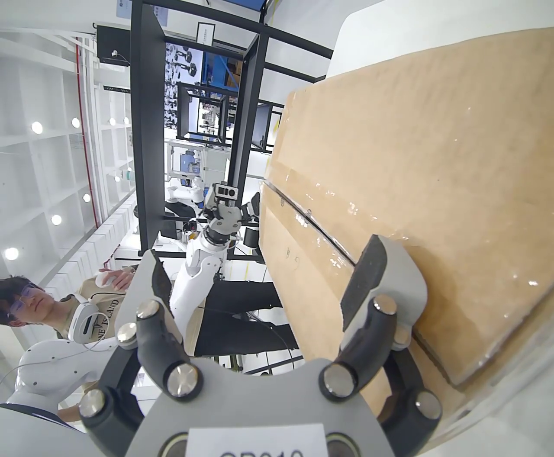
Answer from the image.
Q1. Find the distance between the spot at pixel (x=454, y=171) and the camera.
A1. ~83 millimetres

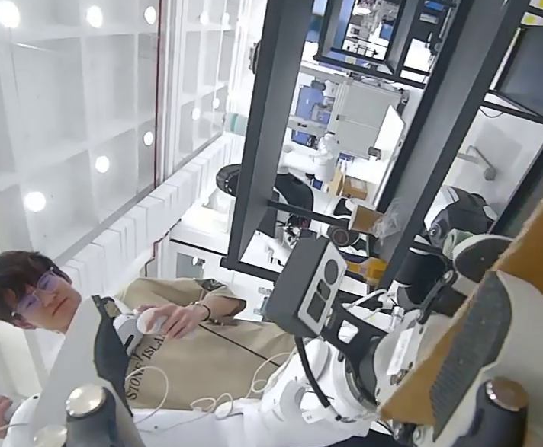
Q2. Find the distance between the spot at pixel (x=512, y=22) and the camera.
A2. ~512 millimetres

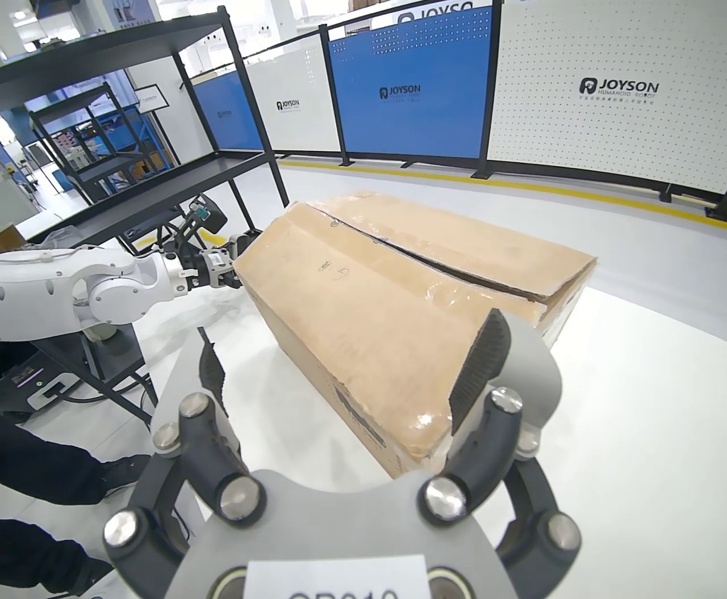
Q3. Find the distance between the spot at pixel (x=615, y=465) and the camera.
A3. ~253 millimetres

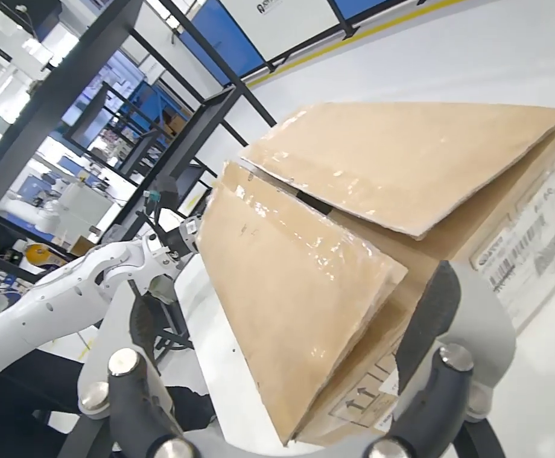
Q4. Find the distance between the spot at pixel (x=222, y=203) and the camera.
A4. ~358 millimetres

